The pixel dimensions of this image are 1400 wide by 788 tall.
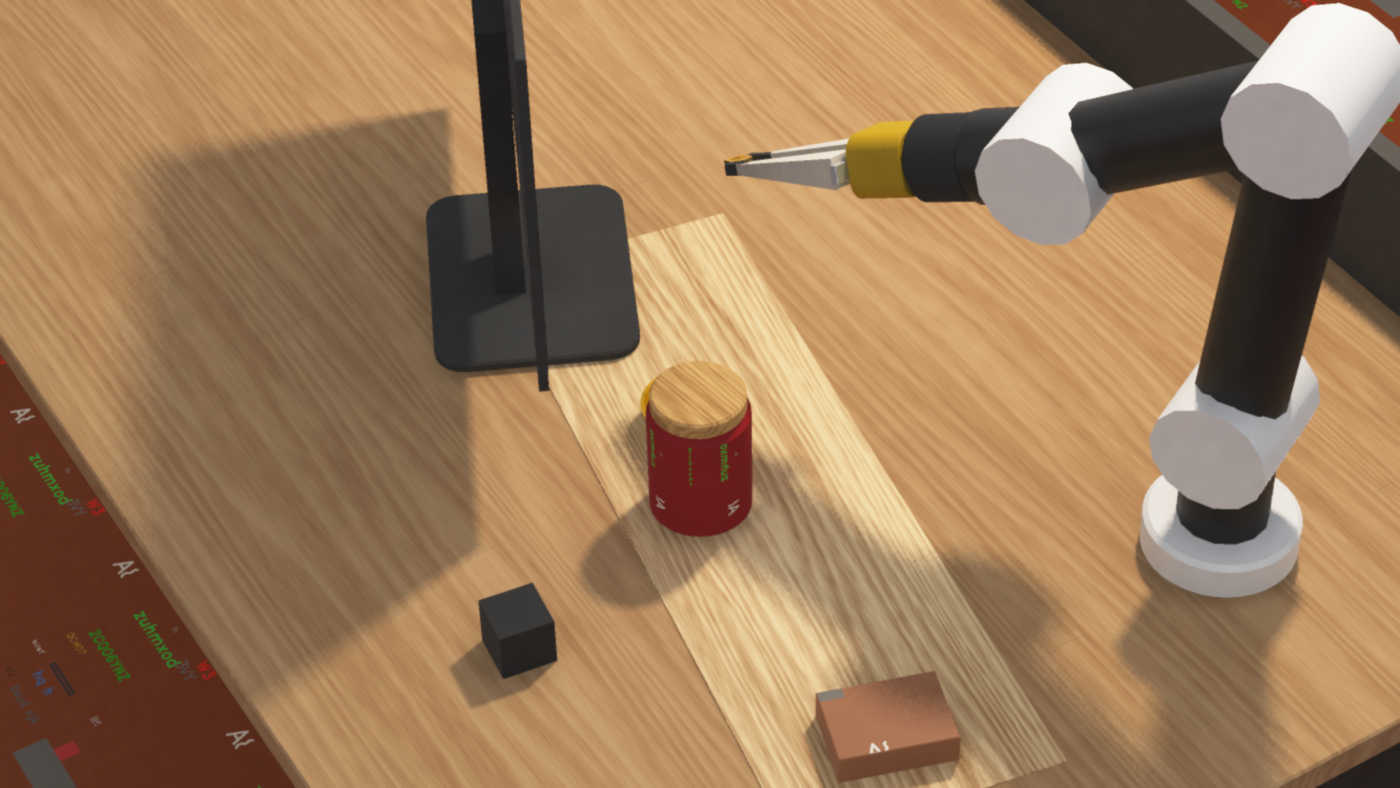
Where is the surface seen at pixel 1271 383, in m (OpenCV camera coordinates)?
(0.409, -0.008, 2.258)

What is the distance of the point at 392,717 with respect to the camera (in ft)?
7.582

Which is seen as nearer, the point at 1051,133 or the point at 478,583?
the point at 1051,133

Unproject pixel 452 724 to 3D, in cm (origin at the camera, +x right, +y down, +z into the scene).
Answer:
(-18.1, 24.1, 230.5)

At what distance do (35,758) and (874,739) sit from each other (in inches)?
45.57

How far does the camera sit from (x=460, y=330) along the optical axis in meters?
2.601

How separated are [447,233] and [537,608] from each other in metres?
0.478

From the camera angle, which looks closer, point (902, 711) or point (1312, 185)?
point (1312, 185)

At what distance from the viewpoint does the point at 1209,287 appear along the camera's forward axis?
2.640m

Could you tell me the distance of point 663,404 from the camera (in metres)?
2.371

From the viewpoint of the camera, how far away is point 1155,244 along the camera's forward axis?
268.1 centimetres

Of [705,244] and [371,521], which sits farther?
[705,244]

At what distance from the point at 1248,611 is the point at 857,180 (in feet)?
1.435

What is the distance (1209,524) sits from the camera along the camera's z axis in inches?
93.09

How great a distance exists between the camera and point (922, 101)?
2.831m

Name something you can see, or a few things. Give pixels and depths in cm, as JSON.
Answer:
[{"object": "cube", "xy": [518, 630], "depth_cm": 231.3}, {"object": "box", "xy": [887, 726], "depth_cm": 225.9}]

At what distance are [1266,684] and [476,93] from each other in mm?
950

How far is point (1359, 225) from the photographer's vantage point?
2.608 m
